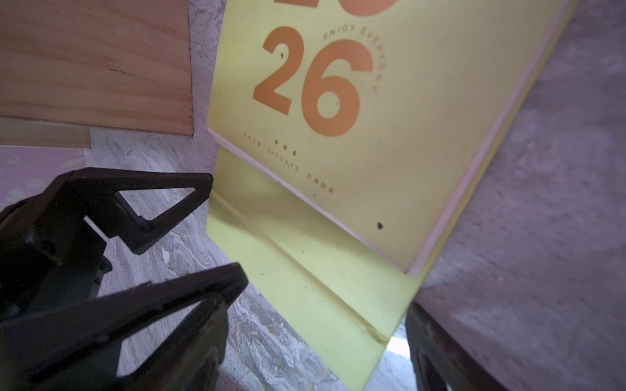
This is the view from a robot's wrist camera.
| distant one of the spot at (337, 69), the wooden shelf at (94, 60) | The wooden shelf at (94, 60). |
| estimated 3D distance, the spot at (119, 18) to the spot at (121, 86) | 1.6 inches. |
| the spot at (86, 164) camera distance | 17.5 inches. |
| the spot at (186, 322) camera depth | 3.2 inches. |
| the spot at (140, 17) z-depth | 6.2 inches. |
